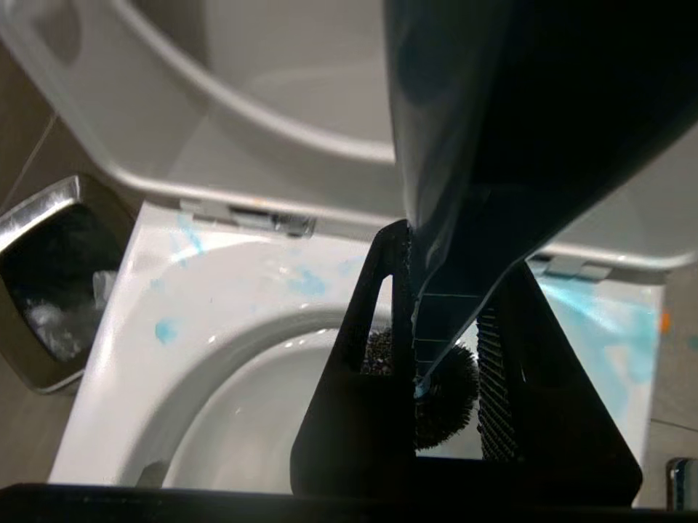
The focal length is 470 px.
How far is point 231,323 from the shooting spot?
0.334m

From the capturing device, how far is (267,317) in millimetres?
333

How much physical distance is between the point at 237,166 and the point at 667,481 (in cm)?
72.5

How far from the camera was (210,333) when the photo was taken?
1.098ft

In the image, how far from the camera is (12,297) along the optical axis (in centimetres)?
51.9

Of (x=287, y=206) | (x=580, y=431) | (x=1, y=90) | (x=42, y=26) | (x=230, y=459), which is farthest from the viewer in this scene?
(x=1, y=90)

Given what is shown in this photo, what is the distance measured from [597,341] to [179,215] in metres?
0.312

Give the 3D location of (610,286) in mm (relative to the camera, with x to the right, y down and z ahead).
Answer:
(179, 17, 302)

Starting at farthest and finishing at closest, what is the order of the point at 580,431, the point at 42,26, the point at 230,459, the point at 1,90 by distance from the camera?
the point at 1,90 > the point at 230,459 > the point at 42,26 > the point at 580,431

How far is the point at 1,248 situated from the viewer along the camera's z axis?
535 millimetres

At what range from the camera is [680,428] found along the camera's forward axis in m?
0.640

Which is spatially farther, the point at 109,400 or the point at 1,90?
the point at 1,90

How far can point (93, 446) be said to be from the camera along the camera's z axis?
1.059 feet

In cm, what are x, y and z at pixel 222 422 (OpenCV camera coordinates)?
(-10.2, 13.1, 38.8)

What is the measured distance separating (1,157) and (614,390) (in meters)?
0.665

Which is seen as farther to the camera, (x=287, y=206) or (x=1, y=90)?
(x=1, y=90)

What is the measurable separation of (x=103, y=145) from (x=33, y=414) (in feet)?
1.832

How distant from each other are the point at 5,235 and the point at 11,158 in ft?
0.339

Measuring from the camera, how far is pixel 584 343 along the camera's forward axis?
29.4 centimetres

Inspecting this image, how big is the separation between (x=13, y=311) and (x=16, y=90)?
0.257 metres

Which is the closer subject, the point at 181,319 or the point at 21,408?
the point at 181,319

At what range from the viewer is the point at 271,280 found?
1.110 feet

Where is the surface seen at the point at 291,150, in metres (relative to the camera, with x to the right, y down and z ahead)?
(-0.031, -0.059, 0.251)
